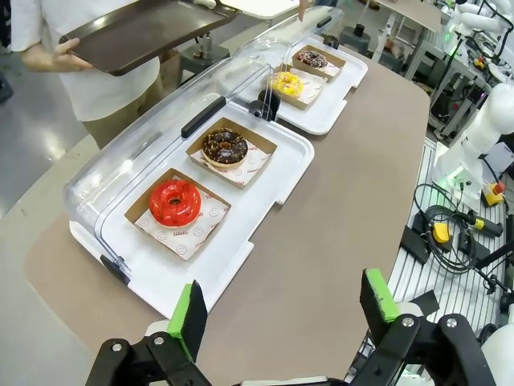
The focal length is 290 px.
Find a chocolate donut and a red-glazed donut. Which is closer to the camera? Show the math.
Chocolate donut: at (223, 146), depth ≈ 57.7 cm
Red-glazed donut: at (175, 200), depth ≈ 50.1 cm
Comparison: 50.1 < 57.7
Closer: red-glazed donut
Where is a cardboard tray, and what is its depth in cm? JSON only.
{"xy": [259, 141], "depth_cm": 61.0}
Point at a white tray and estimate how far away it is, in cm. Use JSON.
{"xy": [159, 275], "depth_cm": 45.1}
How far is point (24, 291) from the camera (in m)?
1.117
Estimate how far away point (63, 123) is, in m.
1.745
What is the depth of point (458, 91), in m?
2.078
